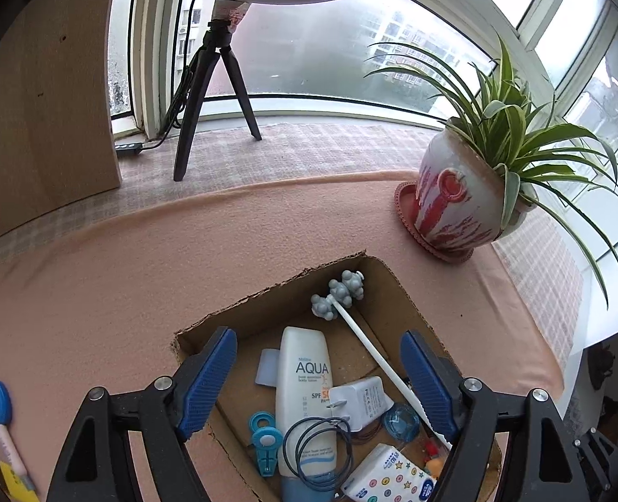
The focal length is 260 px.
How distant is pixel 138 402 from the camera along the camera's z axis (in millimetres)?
56

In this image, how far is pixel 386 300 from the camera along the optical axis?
0.716 ft

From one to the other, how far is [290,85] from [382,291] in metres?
0.424

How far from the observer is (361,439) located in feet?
0.592

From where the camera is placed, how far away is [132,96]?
0.283 meters

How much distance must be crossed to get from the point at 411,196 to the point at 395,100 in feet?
1.158

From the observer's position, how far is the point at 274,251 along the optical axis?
0.886 feet

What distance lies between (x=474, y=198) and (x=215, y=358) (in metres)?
0.275

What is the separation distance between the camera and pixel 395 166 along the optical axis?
0.443m

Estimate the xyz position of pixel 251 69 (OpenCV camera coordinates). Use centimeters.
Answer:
(-10.4, -32.0, 36.5)

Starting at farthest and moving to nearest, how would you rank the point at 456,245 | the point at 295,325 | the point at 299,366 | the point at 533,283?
the point at 533,283 → the point at 456,245 → the point at 295,325 → the point at 299,366

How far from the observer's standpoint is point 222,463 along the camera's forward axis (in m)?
0.146

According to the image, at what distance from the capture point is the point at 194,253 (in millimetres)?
243

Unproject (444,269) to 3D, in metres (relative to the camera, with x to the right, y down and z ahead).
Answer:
(0.190, 0.024, 0.327)

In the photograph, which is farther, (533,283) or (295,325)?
(533,283)

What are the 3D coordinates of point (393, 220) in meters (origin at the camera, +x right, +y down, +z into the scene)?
(0.120, -0.044, 0.351)

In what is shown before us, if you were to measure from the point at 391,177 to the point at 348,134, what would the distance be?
132 millimetres

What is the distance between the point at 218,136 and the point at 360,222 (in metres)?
0.256

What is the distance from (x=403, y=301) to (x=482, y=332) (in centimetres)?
19.0

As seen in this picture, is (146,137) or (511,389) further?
(146,137)

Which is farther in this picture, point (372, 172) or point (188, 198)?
point (372, 172)

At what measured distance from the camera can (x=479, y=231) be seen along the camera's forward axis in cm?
25.8

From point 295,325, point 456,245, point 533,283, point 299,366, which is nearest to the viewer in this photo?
point 299,366
